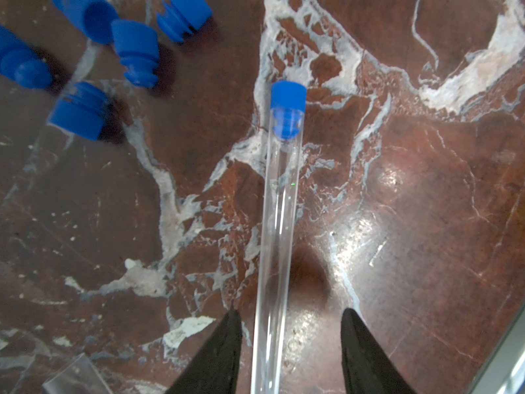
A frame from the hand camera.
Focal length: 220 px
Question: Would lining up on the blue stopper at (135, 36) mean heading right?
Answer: No.

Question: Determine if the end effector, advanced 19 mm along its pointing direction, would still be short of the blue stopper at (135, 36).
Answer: Yes.

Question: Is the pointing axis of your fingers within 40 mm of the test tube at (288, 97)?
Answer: No.

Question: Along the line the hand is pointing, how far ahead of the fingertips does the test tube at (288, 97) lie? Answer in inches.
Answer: 1.5 in.

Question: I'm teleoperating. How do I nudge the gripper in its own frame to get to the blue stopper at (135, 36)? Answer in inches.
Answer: 2.4 in left / 4.0 in up / 1.6 in forward.

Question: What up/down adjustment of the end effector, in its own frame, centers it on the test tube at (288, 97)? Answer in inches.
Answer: 3.2 in up.

